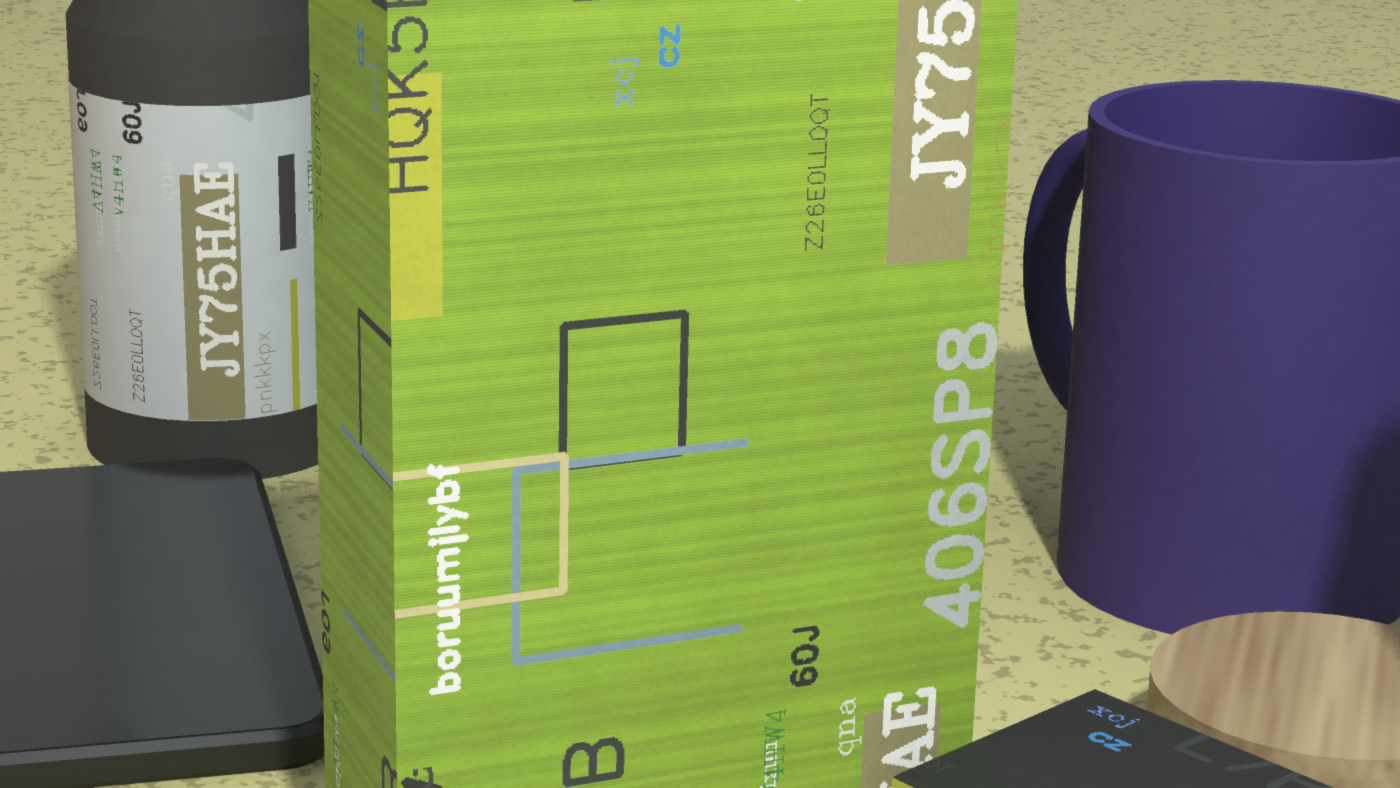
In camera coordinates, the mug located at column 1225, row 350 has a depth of 53.3 cm.
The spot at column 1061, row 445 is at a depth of 66.1 cm.
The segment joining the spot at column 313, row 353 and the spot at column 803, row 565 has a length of 24.7 cm.
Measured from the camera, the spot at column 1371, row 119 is 57.7 cm away.
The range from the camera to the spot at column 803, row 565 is 40.5 cm.
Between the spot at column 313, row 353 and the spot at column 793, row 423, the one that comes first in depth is the spot at column 793, row 423.
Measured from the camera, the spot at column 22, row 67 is 103.1 cm away.
